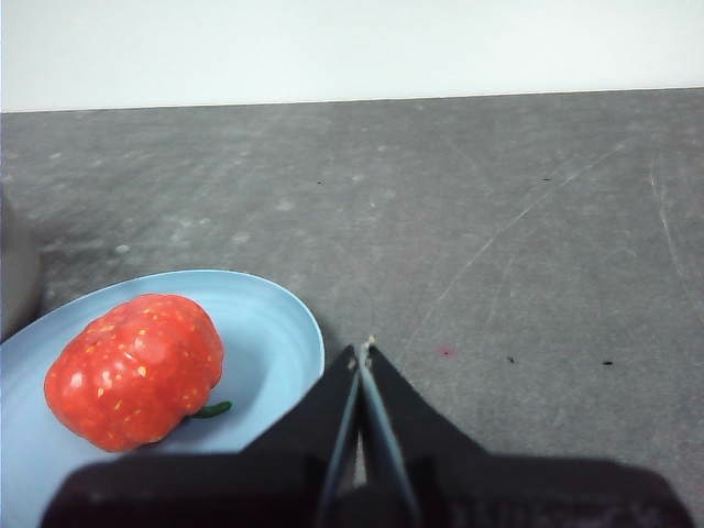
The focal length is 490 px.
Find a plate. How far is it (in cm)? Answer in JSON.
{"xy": [270, 318], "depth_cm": 32.1}
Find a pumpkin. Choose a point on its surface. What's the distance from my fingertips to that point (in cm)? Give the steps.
Where the fingertips would meet: at (360, 358), depth: about 13.4 cm
Pumpkin: at (134, 369), depth: about 22.3 cm
Ahead = object depth - fingertip depth = 22.3 - 13.4 = 8.9 cm
Right of the fingertips: about -10.1 cm
Down from the fingertips: about 2.2 cm
Total distance = sqrt(ahead^2 + right^2 + down^2) = sqrt(8.9^2 + (-10.1)^2 + 2.2^2) = 13.6 cm
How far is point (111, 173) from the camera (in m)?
0.574
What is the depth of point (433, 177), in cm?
49.9
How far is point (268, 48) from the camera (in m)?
0.727
